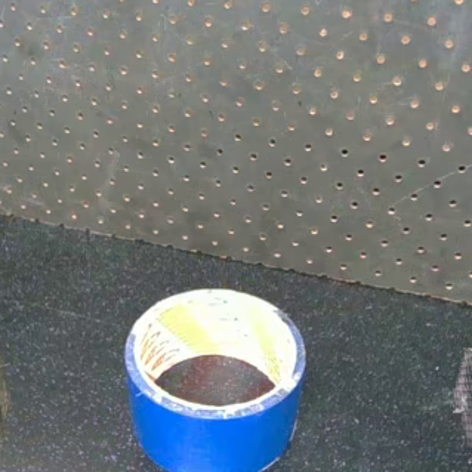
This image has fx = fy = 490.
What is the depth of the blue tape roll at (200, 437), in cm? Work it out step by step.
Physical size ≈ 8.5 cm
Edges: (129, 381), (302, 381)
Size in pixels = 302 − 129 = 173 px
Distance = focal length × physical size / size in pixels = 490 × 8.5 / 173 = 24.1 cm
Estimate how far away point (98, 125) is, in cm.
38.3
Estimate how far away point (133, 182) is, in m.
0.396
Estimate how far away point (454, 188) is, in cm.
32.6
